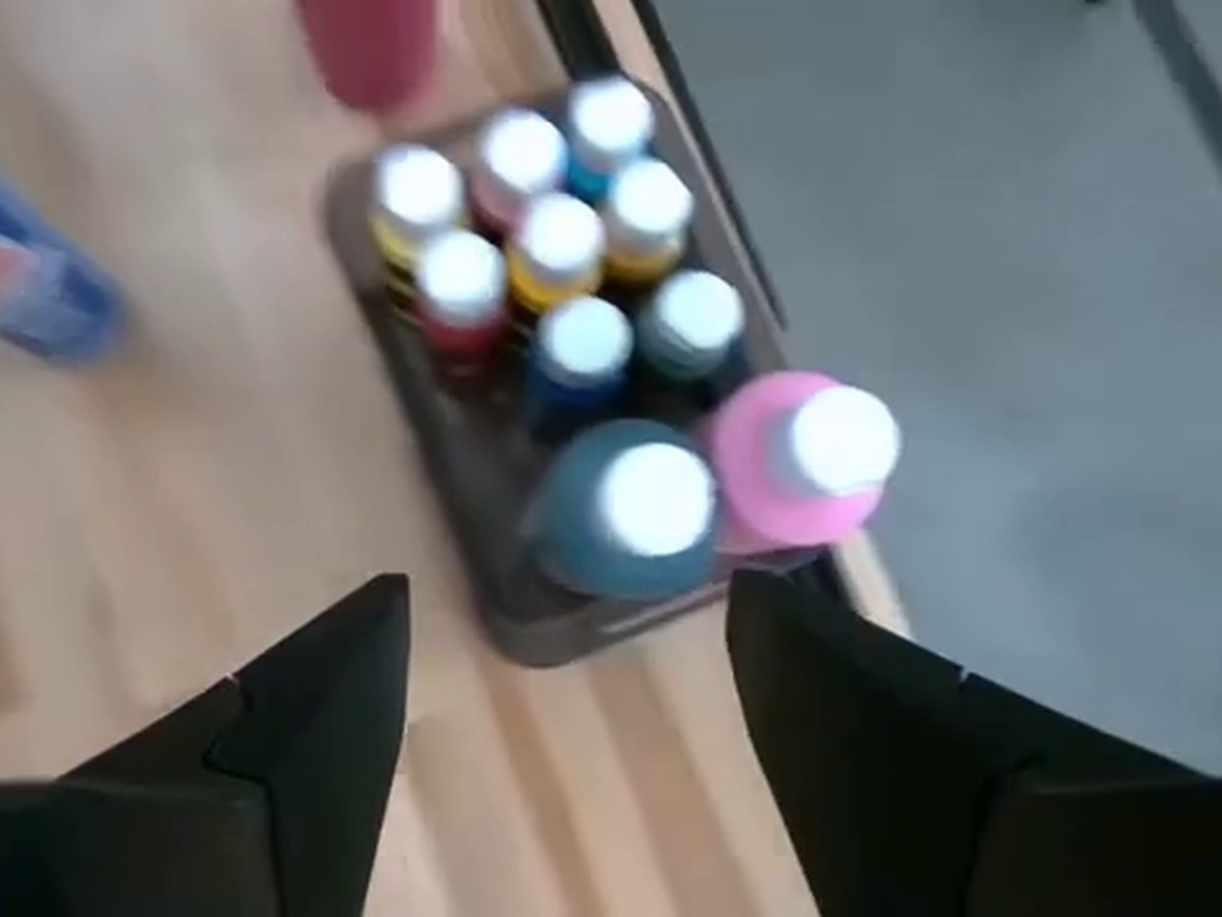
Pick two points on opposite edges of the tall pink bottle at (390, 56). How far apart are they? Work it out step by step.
Real span ≈ 5.3 cm
Edges: (314, 56), (434, 56)
Span in the image = 434 - 314 = 120 px
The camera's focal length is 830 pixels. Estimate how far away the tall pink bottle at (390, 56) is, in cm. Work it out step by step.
Distance from the camera = focal length · real span / span in the image = 830 · 5.3 / 120 = 36.7 cm
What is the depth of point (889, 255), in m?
1.331
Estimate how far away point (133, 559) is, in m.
0.354
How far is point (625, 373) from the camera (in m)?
0.307
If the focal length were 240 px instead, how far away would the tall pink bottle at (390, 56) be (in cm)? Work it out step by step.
Distance from the camera = focal length · real span / span in the image = 240 · 5.3 / 120 = 10.6 cm
